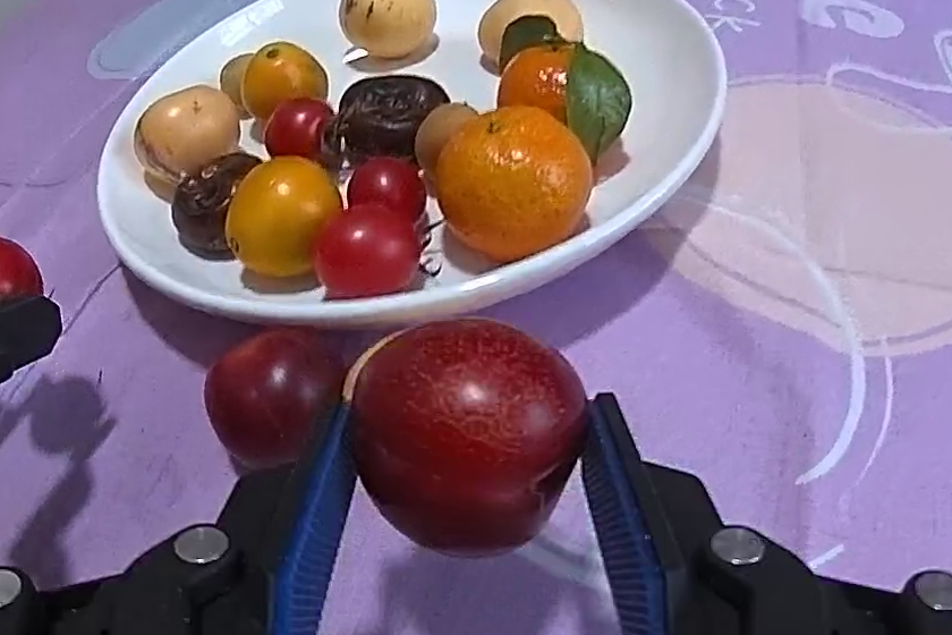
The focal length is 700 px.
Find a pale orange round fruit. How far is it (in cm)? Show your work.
Position in the image: (511, 174)
Endpoints: (441, 209), (585, 154)
Apparent size = √((585 - 441)² + (209 - 154)²) = 154 px
Physical size ≈ 4.6 cm
Depth = focal length × physical size / apparent size = 700 × 4.6 / 154 = 20.9 cm
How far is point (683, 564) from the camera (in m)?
0.07
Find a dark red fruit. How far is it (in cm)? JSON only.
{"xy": [467, 418], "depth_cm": 10.1}
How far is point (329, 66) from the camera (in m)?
0.34
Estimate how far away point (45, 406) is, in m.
0.22
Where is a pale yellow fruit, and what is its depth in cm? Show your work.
Position in the image: (385, 15)
Endpoints: (339, 17), (435, 17)
Apparent size = 435 - 339 = 96 px
Physical size ≈ 4.5 cm
Depth = focal length × physical size / apparent size = 700 × 4.5 / 96 = 32.8 cm
